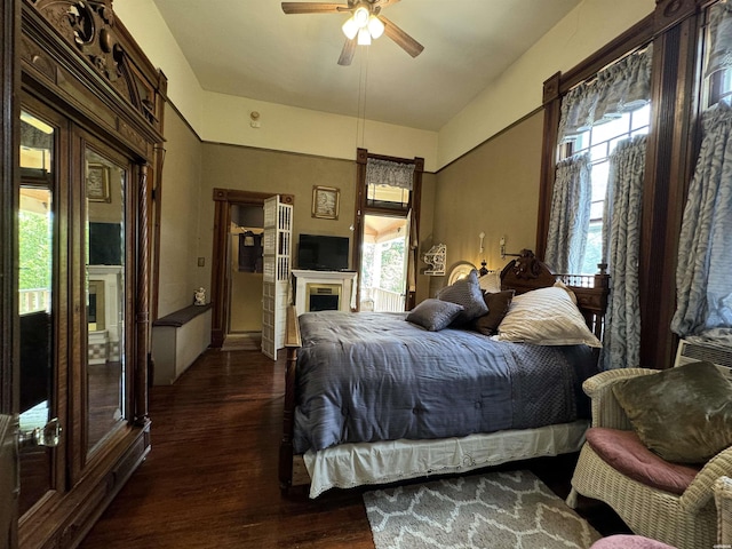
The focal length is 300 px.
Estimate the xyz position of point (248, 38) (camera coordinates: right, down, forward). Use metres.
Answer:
(-1.17, -2.35, 2.95)

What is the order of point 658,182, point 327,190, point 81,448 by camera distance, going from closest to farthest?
1. point 81,448
2. point 658,182
3. point 327,190

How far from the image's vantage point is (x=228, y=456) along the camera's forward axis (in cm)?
187

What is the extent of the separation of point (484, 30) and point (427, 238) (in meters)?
2.75

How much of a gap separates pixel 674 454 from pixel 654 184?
5.05 ft

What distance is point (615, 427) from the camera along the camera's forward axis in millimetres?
1564

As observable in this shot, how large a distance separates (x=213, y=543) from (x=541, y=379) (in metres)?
1.85

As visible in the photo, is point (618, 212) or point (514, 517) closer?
point (514, 517)

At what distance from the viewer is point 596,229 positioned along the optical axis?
2.32 meters

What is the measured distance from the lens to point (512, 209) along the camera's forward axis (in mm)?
3121

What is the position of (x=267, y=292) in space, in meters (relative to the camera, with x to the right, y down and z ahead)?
(-1.39, 0.25, 4.18)

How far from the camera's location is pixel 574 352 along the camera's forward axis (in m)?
1.90

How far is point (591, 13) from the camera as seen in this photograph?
2.30 m

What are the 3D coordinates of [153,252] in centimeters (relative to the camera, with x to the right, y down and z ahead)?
(-209, -22, 292)

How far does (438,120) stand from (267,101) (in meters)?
2.50

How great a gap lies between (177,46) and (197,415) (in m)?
3.65

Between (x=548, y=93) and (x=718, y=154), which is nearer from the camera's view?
(x=718, y=154)

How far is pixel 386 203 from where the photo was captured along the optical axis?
484 cm

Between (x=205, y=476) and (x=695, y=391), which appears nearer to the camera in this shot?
(x=695, y=391)

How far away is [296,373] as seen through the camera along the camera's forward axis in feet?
5.13

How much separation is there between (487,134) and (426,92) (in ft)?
3.16

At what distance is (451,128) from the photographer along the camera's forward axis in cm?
440

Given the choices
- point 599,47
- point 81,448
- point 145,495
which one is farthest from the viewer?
point 599,47
